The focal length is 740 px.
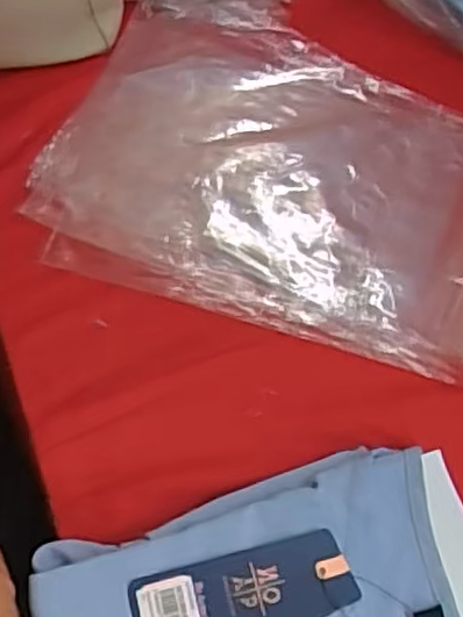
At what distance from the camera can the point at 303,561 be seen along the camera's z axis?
1.488 feet

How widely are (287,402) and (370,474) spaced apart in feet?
0.252

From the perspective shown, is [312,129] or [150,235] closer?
[150,235]

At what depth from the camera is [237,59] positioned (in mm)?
644

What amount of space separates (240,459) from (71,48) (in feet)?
1.264

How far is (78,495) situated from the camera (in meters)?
0.489

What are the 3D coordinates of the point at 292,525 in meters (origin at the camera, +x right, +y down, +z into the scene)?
(0.037, 0.132, 0.463)

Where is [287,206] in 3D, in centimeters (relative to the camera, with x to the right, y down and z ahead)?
(4.5, -8.2, 59.3)

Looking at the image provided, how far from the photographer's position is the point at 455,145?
63.1cm

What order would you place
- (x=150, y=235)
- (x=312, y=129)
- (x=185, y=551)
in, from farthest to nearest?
(x=312, y=129) > (x=150, y=235) > (x=185, y=551)

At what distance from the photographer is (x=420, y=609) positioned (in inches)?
17.63

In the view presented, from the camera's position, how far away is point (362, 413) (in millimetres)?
529

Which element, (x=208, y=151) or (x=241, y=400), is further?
(x=208, y=151)

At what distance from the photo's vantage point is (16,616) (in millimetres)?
426

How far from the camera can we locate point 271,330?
54.8cm

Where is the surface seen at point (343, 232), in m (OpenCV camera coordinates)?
(0.089, -0.060, 0.584)

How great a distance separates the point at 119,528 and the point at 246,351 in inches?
5.81

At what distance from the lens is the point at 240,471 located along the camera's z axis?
0.502 metres

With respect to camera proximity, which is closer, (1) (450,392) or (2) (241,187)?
(1) (450,392)

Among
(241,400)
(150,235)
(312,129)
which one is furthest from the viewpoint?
(312,129)

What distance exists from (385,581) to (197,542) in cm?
11.5

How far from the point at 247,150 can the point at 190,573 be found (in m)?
0.339

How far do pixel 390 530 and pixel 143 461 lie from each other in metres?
0.164
